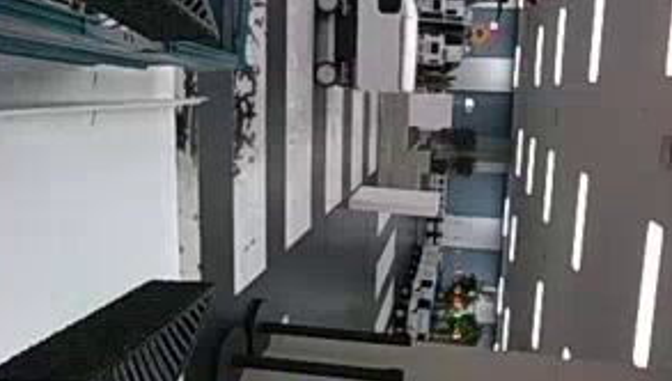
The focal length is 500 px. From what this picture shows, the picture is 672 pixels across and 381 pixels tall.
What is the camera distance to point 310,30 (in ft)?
11.473

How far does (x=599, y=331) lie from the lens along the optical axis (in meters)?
5.059

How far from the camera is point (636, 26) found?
4364 mm

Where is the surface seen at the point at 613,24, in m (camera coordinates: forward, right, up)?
(5.056, 3.047, 1.828)

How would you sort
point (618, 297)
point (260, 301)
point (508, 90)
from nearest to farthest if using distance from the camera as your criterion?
point (260, 301) → point (618, 297) → point (508, 90)

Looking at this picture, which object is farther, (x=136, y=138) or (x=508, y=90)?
(x=508, y=90)

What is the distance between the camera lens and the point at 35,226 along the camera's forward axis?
463 mm

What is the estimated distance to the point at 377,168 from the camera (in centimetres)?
657.3

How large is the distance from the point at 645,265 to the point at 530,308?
5.552m

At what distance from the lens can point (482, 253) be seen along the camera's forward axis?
540.99 inches

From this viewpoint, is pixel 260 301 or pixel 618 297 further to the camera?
pixel 618 297

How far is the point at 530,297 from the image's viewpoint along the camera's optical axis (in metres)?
9.135

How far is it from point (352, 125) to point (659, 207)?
2836mm

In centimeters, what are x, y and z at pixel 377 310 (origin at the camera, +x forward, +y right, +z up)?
(747.3, 63.3, -178.1)

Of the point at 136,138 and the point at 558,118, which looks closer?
the point at 136,138

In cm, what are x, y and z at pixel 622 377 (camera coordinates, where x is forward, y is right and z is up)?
(268.2, 160.9, -105.5)

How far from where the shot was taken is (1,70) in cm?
42.9

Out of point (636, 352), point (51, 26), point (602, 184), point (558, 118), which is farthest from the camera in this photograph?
point (558, 118)

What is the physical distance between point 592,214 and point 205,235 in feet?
15.829

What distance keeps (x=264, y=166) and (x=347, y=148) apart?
2014mm

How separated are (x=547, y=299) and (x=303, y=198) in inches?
232.89

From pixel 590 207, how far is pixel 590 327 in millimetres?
1377

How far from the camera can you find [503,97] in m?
13.067
